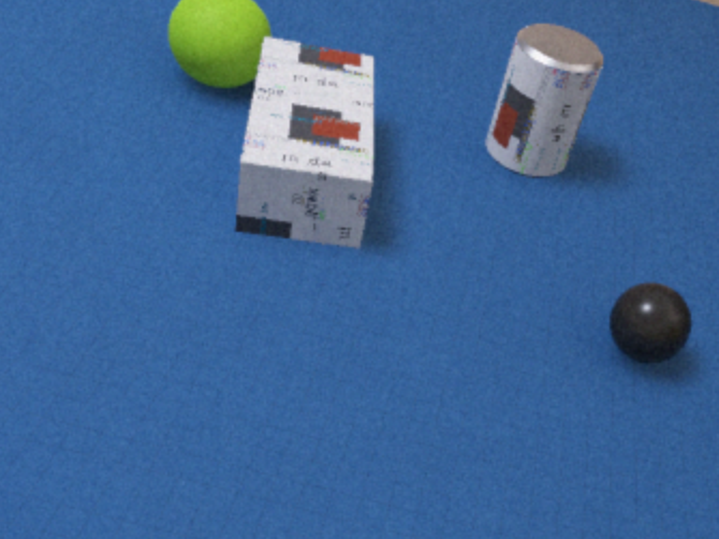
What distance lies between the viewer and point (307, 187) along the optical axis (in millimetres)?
618

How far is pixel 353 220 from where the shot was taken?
2.084ft

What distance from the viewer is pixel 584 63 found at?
0.694 m

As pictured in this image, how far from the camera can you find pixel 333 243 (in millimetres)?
650

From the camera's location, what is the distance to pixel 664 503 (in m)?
0.516

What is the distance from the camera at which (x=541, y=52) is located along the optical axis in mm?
694

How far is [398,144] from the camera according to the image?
0.763 metres
